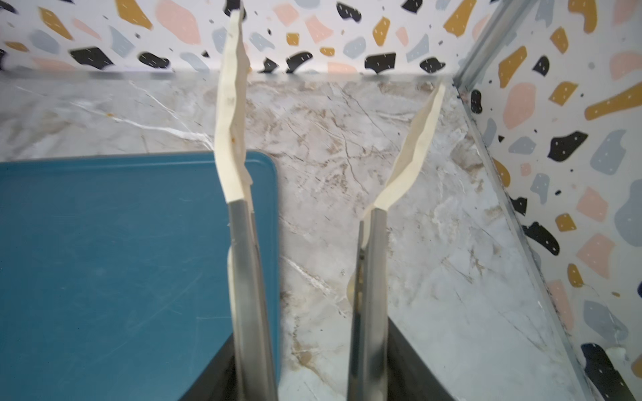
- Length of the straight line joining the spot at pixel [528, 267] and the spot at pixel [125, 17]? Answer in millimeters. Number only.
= 642
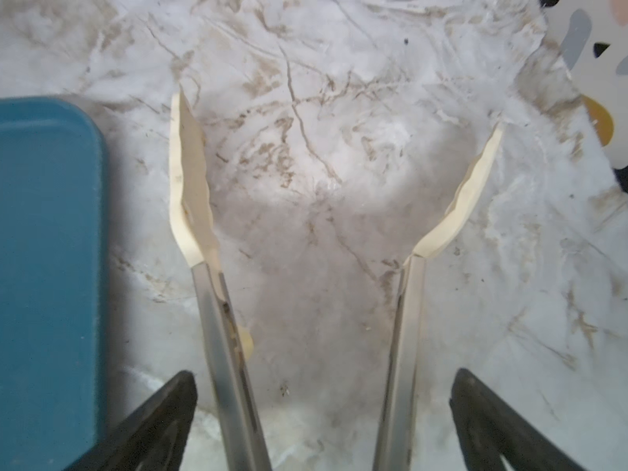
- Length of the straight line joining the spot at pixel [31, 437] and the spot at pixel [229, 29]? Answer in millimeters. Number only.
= 223
